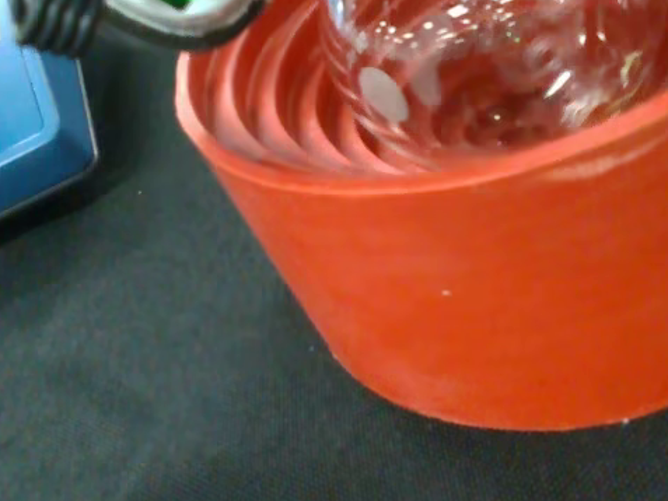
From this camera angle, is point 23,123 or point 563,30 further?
point 23,123

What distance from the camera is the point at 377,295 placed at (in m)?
0.110

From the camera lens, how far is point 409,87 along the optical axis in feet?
0.408

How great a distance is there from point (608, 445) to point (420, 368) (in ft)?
0.089

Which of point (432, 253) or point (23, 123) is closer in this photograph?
point (432, 253)

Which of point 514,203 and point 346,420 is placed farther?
point 346,420

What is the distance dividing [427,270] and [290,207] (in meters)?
0.018

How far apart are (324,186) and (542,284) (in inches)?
1.09

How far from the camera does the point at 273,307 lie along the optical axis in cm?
16.1

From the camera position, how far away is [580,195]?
0.090 metres

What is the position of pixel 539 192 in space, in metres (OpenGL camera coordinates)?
(0.021, 0.006, -0.090)

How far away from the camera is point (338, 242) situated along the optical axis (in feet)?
0.343

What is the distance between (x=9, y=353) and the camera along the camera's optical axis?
18.1 cm

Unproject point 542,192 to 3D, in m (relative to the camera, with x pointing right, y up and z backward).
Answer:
(0.022, 0.006, -0.090)

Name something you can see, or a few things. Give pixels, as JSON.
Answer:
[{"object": "clear round-bottom flask", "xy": [489, 38]}, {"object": "red ribbed ring stand", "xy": [518, 304]}]

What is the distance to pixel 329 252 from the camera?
10.8cm

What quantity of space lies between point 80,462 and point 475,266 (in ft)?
0.293

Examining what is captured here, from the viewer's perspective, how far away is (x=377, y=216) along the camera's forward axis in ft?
0.317
